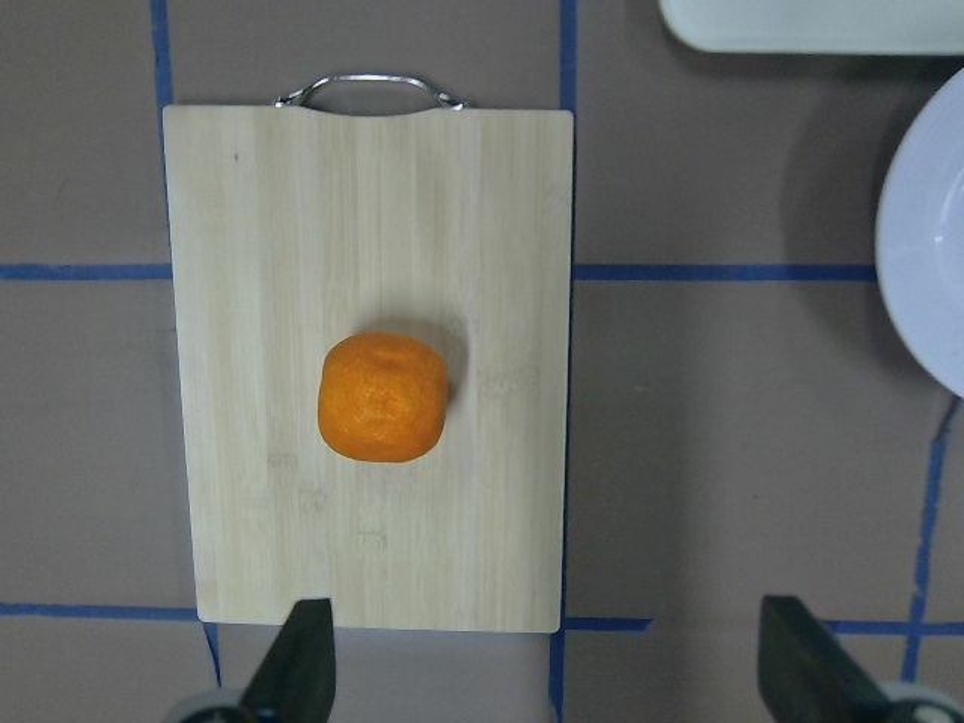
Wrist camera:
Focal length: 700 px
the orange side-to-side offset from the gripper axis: 2.5 in to the left
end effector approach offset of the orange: 7.6 in
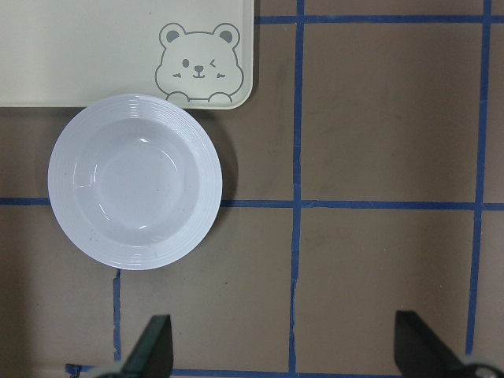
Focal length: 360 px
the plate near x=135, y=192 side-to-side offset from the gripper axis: 6.8 in to the left
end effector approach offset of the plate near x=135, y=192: 13.1 in
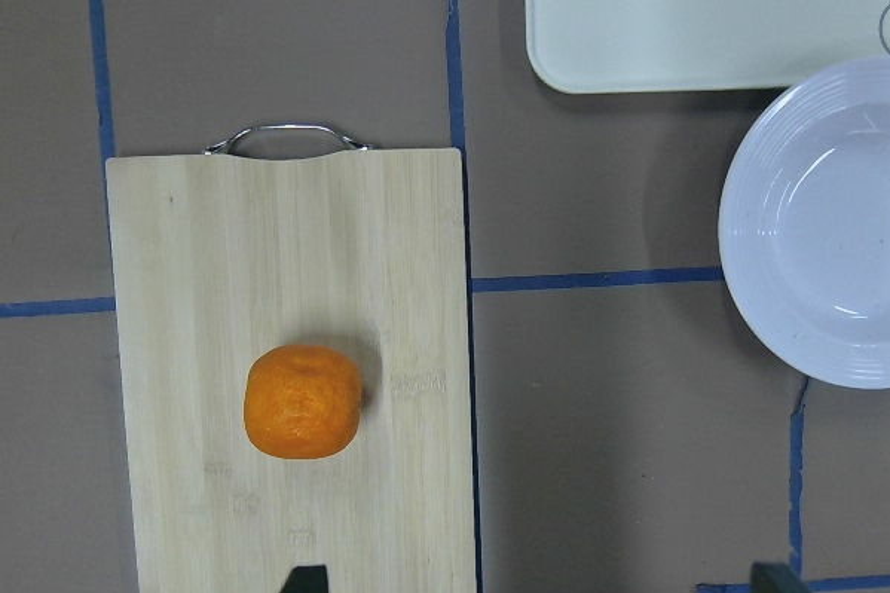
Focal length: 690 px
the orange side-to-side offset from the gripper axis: 4.9 in to the left
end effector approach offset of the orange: 10.5 in
